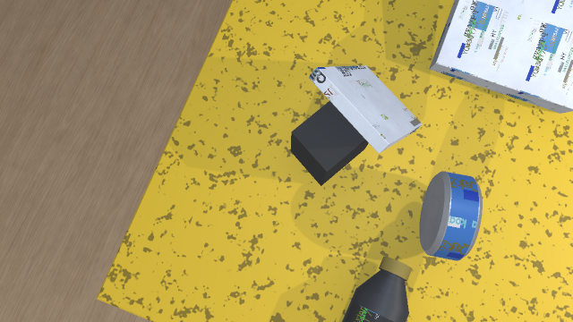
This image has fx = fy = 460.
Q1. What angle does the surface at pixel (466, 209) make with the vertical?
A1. 89°

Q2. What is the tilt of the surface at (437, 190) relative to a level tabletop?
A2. 90°

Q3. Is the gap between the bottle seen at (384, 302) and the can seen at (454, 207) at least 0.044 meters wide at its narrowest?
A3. no

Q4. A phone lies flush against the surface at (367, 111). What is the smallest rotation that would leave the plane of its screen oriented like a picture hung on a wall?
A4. 37°

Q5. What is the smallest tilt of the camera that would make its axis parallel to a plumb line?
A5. 13°

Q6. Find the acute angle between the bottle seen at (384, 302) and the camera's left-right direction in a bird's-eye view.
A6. 65°

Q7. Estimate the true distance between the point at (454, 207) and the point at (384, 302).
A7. 0.108 meters

